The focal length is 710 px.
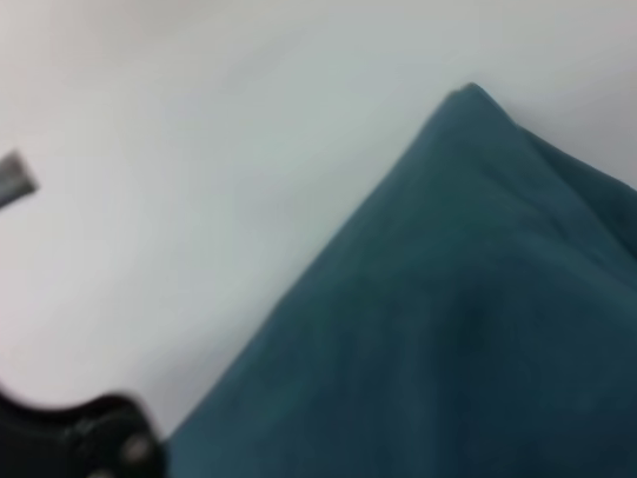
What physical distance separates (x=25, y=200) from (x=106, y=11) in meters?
0.112

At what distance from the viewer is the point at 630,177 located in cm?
26.2

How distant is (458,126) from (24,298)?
21.5 cm

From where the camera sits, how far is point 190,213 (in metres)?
0.327

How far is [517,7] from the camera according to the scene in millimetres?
304

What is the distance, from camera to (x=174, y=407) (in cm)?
29.6

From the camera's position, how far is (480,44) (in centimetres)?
30.4

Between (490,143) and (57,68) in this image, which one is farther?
(57,68)

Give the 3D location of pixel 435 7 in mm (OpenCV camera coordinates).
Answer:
(52, -102, 319)

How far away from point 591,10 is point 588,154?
65 mm

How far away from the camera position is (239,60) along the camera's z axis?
0.348 m

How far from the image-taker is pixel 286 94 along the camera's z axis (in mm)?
332

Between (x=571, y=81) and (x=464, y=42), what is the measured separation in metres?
0.050

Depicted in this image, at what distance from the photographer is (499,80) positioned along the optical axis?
295 millimetres

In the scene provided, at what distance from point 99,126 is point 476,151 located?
0.627ft

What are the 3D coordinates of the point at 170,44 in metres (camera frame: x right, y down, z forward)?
(-0.075, -0.099, 0.368)

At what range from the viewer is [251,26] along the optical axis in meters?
0.353

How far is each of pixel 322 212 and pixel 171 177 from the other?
80 millimetres

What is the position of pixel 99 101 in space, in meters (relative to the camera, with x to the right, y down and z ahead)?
(-0.111, -0.070, 0.370)
